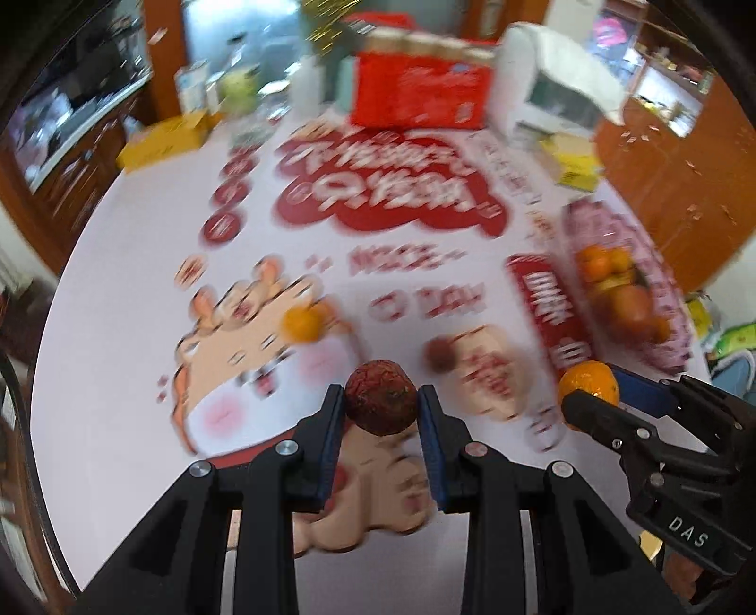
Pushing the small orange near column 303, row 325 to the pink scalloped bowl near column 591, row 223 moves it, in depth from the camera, farther
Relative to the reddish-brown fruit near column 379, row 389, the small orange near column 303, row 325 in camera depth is farther.
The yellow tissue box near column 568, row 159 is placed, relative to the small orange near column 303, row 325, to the right in this shot.
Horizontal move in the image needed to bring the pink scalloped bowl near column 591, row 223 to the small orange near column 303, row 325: left.
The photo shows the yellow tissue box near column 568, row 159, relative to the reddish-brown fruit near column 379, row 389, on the right.
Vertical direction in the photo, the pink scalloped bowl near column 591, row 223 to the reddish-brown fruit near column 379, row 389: down.
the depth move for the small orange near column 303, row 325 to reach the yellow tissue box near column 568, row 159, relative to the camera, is farther
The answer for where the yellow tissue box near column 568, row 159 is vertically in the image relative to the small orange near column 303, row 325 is up.
